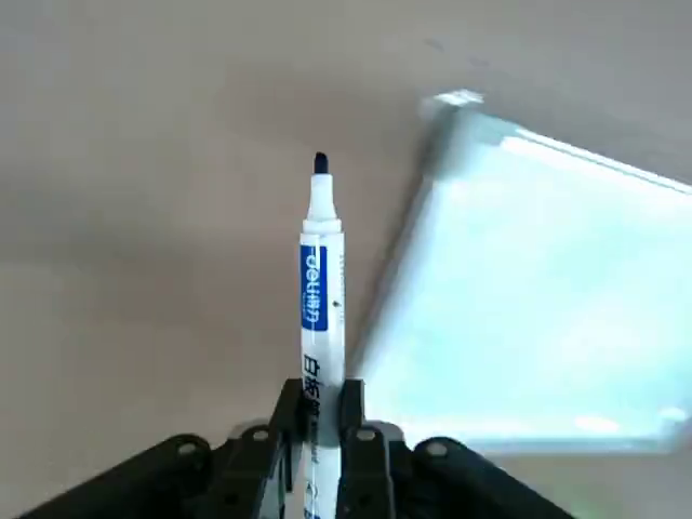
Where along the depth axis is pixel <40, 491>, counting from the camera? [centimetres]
31.9 centimetres.
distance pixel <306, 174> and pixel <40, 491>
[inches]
12.5 inches.
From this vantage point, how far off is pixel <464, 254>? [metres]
0.306 metres.
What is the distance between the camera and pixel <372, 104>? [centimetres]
24.7 centimetres.
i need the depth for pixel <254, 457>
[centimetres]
9.9 centimetres.
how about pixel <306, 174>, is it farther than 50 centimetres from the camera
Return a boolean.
False
